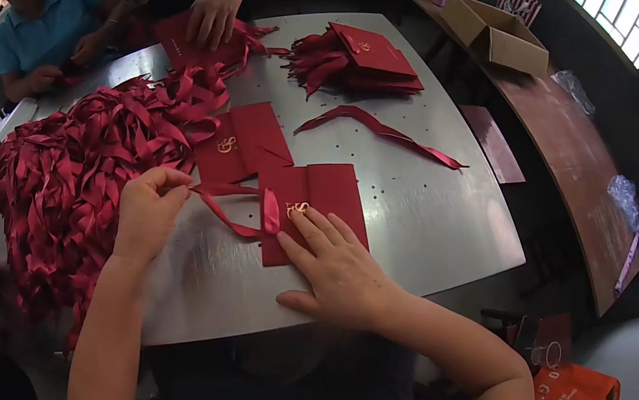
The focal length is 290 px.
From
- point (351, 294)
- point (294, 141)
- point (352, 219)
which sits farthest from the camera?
point (294, 141)

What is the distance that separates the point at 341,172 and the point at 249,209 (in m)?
0.143

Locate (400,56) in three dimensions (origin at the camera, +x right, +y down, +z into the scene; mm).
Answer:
(176, -304, 549)

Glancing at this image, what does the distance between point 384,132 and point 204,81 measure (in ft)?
1.089

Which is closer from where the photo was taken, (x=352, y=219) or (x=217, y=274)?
(x=217, y=274)

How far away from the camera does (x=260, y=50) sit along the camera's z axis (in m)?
0.562

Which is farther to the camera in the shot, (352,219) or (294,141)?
(294,141)

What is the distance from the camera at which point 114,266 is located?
0.783 feet

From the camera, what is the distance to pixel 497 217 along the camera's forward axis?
419 mm

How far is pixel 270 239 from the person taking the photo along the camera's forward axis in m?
0.370

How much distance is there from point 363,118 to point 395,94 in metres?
0.104

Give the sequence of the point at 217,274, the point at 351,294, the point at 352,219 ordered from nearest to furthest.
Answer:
1. the point at 351,294
2. the point at 217,274
3. the point at 352,219

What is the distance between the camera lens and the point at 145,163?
0.394m

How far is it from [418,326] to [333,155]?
27.0 cm

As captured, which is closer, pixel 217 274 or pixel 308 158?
pixel 217 274

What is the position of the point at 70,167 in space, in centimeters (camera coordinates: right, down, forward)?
(-38.7, -7.1, 34.0)

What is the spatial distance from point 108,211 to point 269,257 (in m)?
0.242

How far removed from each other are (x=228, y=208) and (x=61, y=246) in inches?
10.55

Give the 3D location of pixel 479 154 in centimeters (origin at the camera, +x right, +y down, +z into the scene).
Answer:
(29.5, -9.3, 48.0)

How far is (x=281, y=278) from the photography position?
1.168 ft

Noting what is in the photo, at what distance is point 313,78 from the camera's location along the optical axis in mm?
498

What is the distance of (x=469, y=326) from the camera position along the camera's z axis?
0.291 m

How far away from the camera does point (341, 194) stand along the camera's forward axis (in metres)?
0.414
